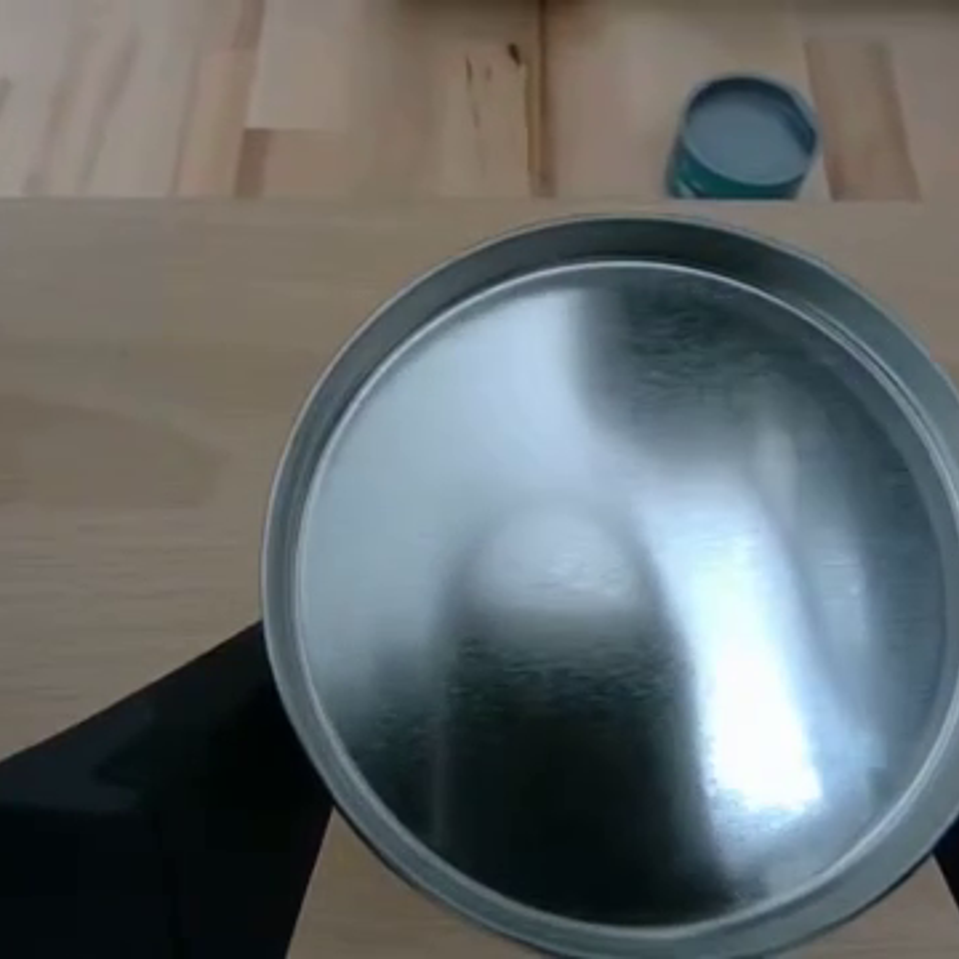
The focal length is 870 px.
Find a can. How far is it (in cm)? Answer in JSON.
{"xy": [744, 150], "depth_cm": 38.3}
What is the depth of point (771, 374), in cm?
8.4
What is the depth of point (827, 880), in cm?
7.2
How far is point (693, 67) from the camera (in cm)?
43.9
